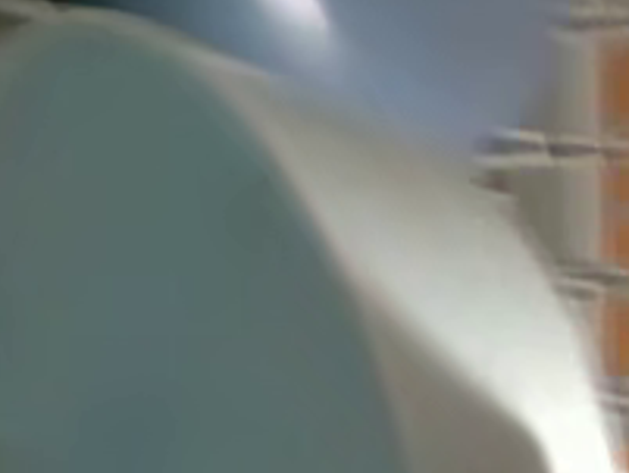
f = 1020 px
I want the one farther from the camera, pixel (270, 54) or pixel (586, 133).
Pixel (586, 133).

Estimate depth: pixel (589, 120).
Approx. 18.0 inches.

does pixel (593, 296) exceed 10 inches in distance from the camera
Yes.

How far do you reckon pixel (255, 54) is from pixel (618, 299)?
Approx. 11.9 inches.

